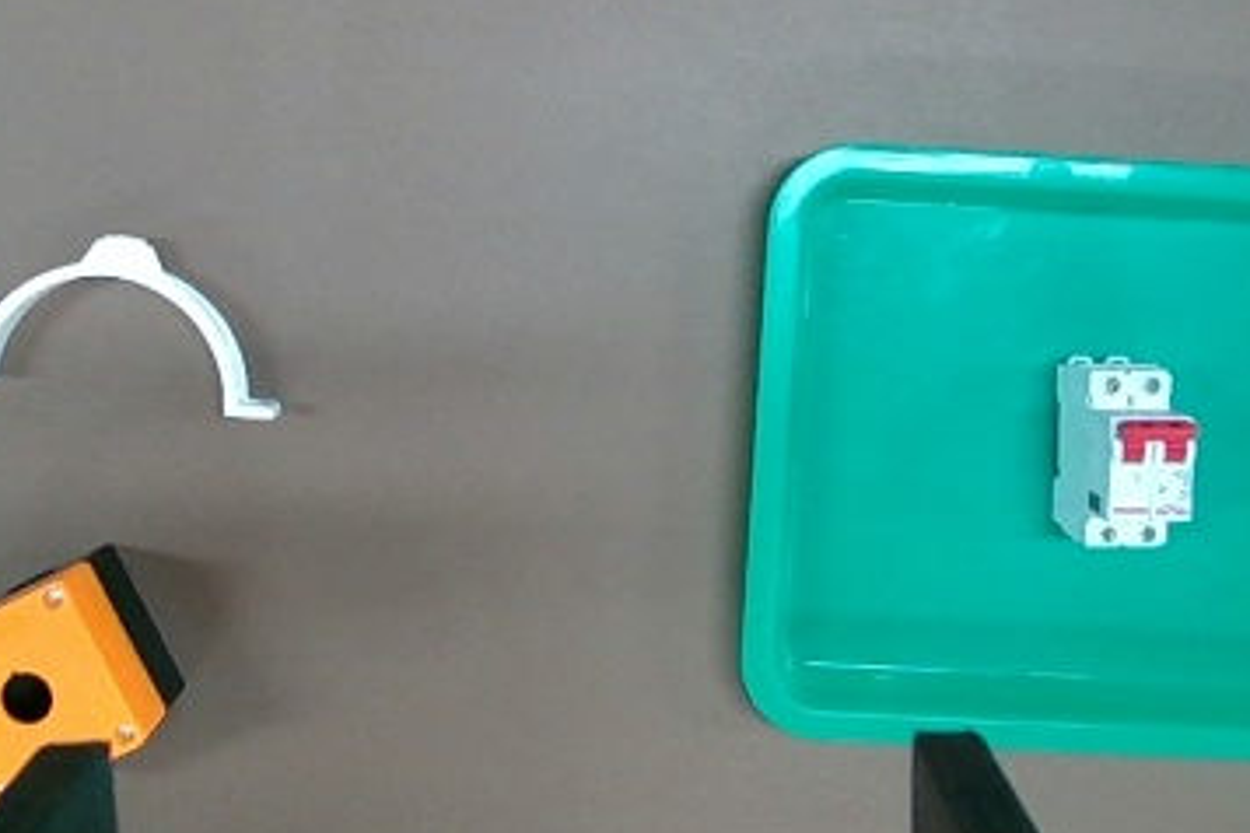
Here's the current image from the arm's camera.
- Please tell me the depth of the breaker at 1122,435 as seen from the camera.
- About 55.0 cm
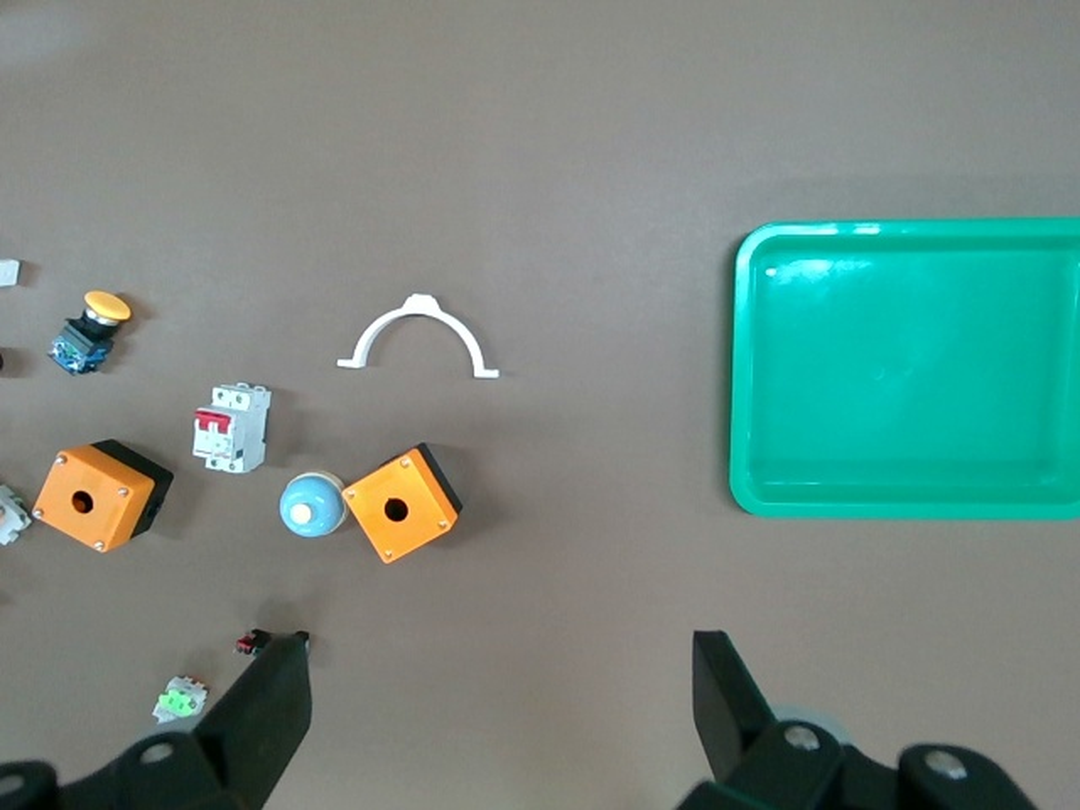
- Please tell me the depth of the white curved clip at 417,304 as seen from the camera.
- About 60.3 cm
